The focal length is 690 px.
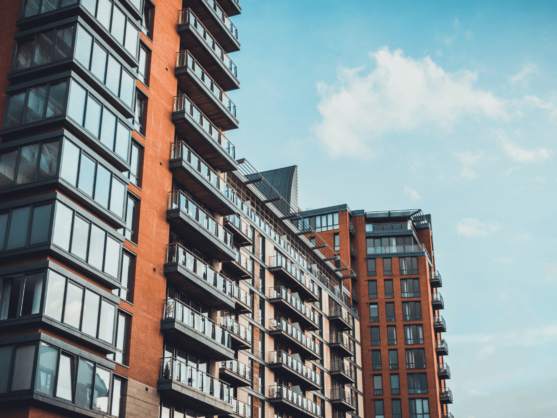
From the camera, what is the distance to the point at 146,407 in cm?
3092

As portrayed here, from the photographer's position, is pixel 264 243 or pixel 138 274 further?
pixel 264 243

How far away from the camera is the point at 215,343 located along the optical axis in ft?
122

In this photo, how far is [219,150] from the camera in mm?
42161

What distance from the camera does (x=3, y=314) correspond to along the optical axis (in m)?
25.9

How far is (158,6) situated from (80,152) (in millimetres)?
14061

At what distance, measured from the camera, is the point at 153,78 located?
37.8 m

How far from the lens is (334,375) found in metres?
70.4

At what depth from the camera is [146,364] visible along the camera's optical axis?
31.9m

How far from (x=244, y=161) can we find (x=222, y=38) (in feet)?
34.2

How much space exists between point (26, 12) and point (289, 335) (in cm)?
3633

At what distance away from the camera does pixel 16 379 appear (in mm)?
24442

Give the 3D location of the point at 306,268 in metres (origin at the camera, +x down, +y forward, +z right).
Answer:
(6.11, 70.71, 2.81)

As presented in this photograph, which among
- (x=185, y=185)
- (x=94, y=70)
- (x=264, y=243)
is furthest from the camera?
(x=264, y=243)

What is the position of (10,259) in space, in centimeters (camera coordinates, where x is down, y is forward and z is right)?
(194, 2693, -1034)

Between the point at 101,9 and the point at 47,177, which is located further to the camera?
the point at 101,9

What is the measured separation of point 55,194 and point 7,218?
7.89ft

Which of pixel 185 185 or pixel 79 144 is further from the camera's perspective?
pixel 185 185

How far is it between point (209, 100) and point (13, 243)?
1855 cm

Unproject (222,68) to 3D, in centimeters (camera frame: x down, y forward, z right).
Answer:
(-900, 4451, -359)

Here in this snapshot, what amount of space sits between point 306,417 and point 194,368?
28746mm

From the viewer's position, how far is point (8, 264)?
26.9 metres

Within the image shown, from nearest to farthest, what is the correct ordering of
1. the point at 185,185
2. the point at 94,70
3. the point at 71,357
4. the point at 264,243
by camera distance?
the point at 71,357, the point at 94,70, the point at 185,185, the point at 264,243
